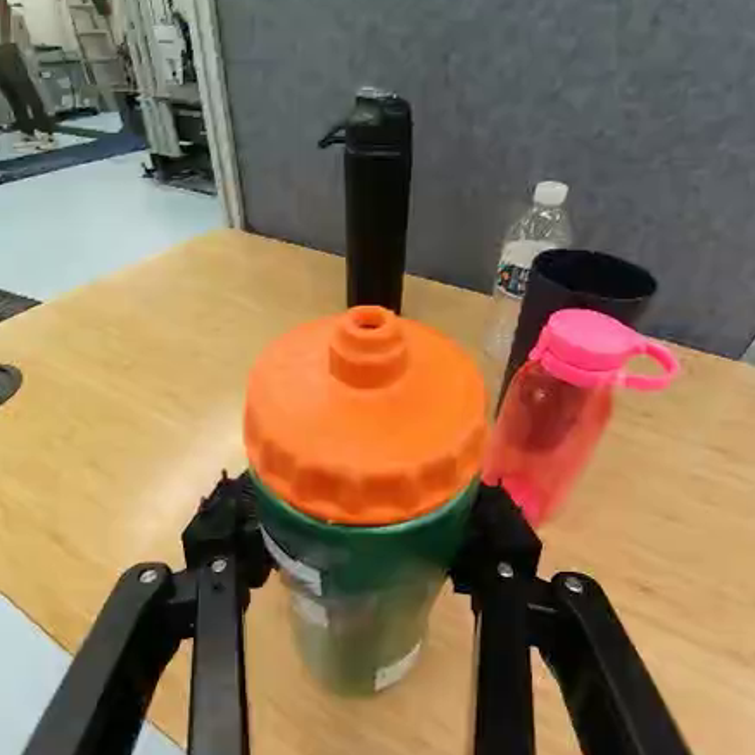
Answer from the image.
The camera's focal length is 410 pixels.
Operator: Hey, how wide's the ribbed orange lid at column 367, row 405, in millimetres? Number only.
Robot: 59
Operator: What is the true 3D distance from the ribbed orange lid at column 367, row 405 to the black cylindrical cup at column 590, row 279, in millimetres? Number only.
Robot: 323
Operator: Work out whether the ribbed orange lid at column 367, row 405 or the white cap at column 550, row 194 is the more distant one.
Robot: white cap
